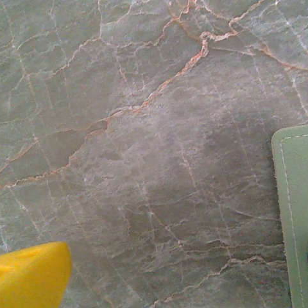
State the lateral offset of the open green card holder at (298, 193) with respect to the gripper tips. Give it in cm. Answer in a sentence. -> Relative to the jaws, the side-to-side position of the open green card holder at (298, 193) is 4.1 centimetres to the right.
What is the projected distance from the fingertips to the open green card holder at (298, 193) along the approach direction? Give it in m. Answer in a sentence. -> The approach depth from the fingertips to the open green card holder at (298, 193) is about 0.011 metres.
